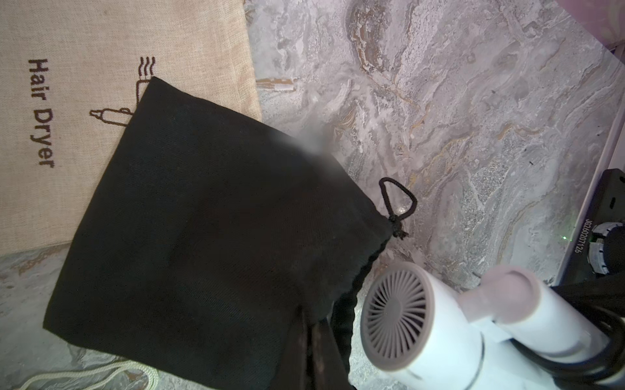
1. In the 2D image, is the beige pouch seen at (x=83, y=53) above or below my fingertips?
above
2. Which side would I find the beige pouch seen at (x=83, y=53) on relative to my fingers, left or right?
left
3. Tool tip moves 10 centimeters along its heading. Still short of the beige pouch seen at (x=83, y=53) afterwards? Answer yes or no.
yes
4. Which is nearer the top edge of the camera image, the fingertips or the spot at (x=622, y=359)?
the fingertips
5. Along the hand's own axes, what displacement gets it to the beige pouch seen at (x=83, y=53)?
left 20.1 centimeters, then up 10.3 centimeters, then forward 16.3 centimeters
